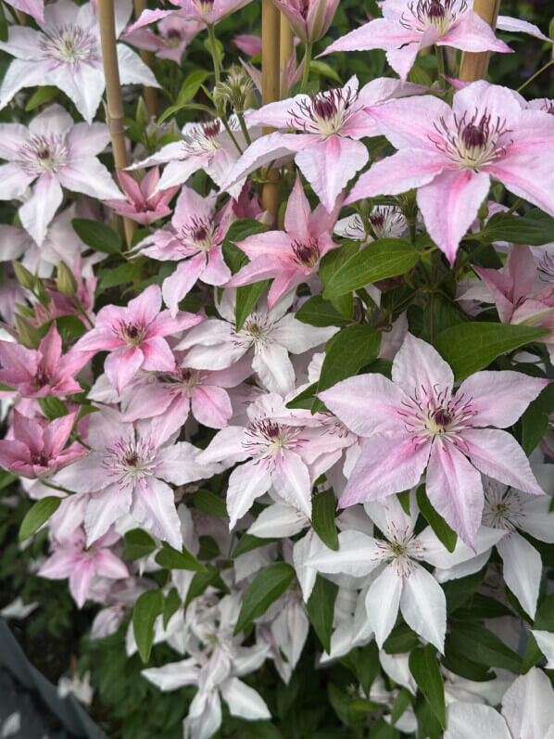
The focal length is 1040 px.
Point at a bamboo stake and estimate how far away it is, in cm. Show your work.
Position in the image: (284, 53)
Edges: (283, 99), (285, 16)
Size in pixels = sqrt((285 - 283)^2 + (99 - 16)^2) = 83 px
Actual size ≈ 5.2 cm
Depth = focal length * actual size / size in pixels = 1040 * 5.2 / 83 = 65.2 cm
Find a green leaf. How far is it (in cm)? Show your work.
Position in the image: (372, 265)
Edges: (323, 292), (412, 247)
Size in pixels = sqrt((412 - 323)^2 + (292 - 247)^2) = 100 px
Actual size ≈ 5.0 cm
Depth = focal length * actual size / size in pixels = 1040 * 5.0 / 100 = 52.0 cm
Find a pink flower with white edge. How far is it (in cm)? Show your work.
Position in the image: (434, 432)
Edges: (320, 397), (523, 452)
Size in pixels = sqrt((523 - 320)^2 + (452 - 397)^2) = 210 px
Actual size ≈ 10.7 cm
Depth = focal length * actual size / size in pixels = 1040 * 10.7 / 210 = 53.0 cm
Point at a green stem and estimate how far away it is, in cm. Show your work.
Position in the image: (214, 51)
Edges: (209, 23), (218, 83)
Size in pixels = sqrt((218 - 209)^2 + (83 - 23)^2) = 61 px
Actual size ≈ 3.5 cm
Depth = focal length * actual size / size in pixels = 1040 * 3.5 / 61 = 59.7 cm
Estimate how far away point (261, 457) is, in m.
0.618
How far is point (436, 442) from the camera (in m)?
0.530
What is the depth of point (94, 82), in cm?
69.6
